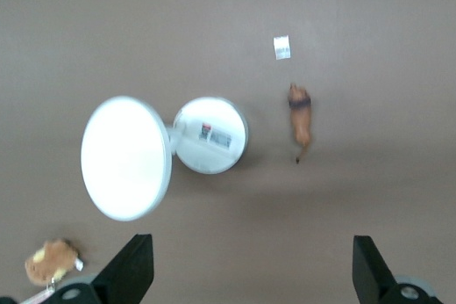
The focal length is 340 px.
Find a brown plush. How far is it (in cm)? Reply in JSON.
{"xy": [51, 262], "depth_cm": 56.7}
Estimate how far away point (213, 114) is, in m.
0.531
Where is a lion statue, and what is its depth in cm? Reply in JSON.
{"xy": [300, 121], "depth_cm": 50.9}
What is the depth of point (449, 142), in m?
0.547
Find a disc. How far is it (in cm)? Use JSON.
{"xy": [125, 156], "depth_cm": 32.5}
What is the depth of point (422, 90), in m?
0.542
